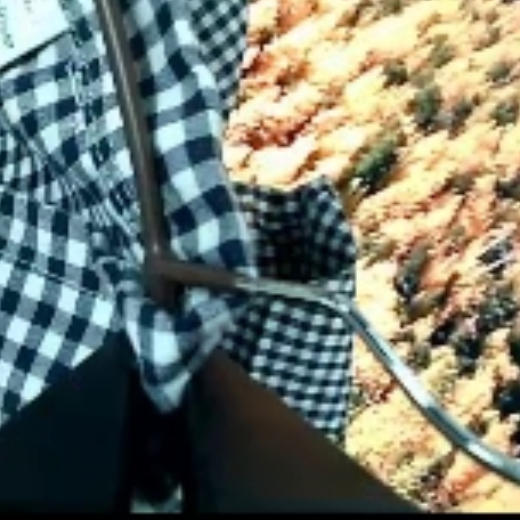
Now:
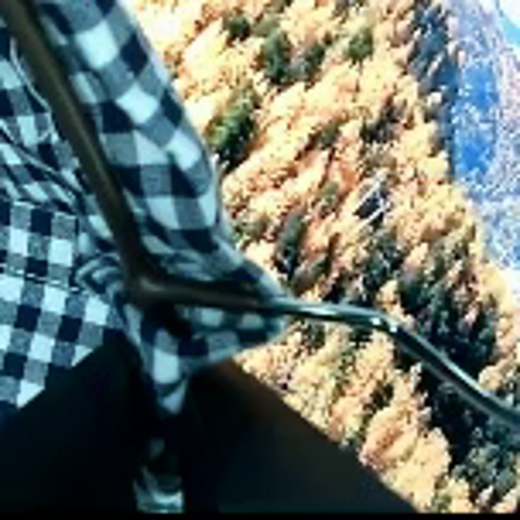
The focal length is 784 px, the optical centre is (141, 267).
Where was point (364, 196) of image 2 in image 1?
[488, 245]
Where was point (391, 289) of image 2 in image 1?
[502, 336]
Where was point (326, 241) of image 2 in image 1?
[446, 277]
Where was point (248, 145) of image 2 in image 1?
[388, 176]
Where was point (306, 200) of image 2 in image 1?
[433, 235]
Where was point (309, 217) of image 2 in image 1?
[434, 251]
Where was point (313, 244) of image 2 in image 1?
[433, 277]
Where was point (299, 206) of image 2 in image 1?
[426, 240]
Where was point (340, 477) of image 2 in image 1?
on the gripper
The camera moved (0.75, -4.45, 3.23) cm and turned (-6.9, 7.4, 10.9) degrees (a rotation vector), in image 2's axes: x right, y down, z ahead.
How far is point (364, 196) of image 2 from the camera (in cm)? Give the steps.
Same point in image 1: (488, 245)
Lens distortion: small
Corrected for the turn = (488, 245) rotated by (6.9, -7.4, -10.9) degrees = (359, 99)
Disparity in y = 99 - 196 = -97 px
Pixels from centre = 99 - 267 = -168 px
Depth = (focal length * move down - pixels from centre * move ahead) / disparity = (784 * (-4.45) - (-168) * 3.23) / (-97) = (-3488.8 - (-542.64)) / (-97) = -2946.16 / (-97) = 30.4 cm
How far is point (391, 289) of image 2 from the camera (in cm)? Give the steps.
Same point in image 1: (502, 336)
Lens distortion: small
Corrected for the turn = (502, 336) rotated by (6.9, -7.4, -10.9) degrees = (384, 184)
Disparity in y = 184 - 289 = -105 px
Pixels from centre = 184 - 267 = -83 px
Depth = (focal length * move down - pixels from centre * move ahead) / disparity = (784 * (-4.45) - (-83) * 3.23) / (-105) = (-3488.8 - (-268.09)) / (-105) = -3220.71 / (-105) = 30.7 cm
